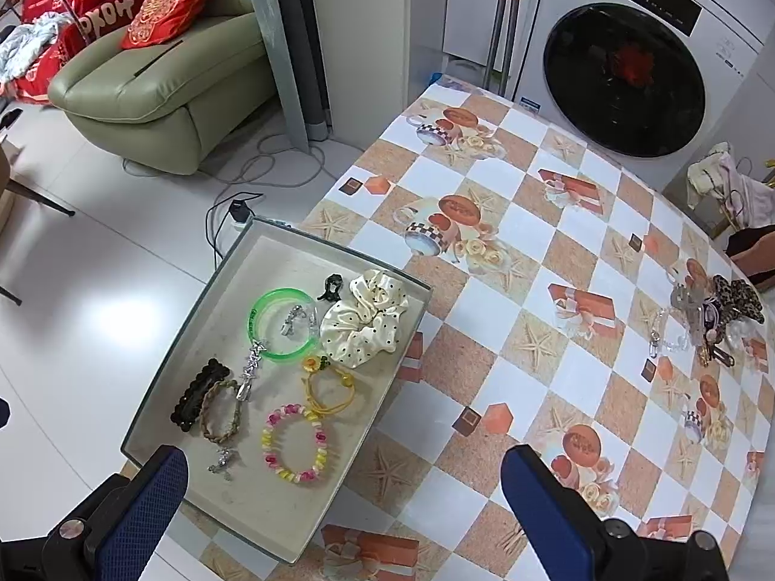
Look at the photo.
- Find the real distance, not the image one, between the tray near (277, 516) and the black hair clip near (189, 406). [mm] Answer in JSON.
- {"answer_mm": 140}
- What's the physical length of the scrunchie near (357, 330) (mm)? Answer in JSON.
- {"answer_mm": 94}
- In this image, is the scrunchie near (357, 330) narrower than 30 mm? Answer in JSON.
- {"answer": false}
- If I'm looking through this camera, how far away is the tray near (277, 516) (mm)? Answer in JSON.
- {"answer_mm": 323}
